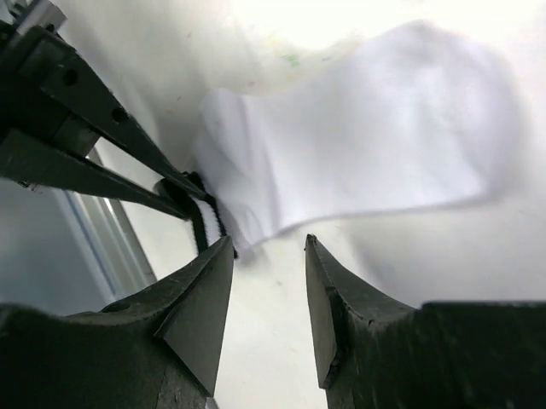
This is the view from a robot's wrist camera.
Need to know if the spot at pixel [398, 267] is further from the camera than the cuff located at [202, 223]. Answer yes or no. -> No
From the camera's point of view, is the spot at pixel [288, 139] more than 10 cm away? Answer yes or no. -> Yes
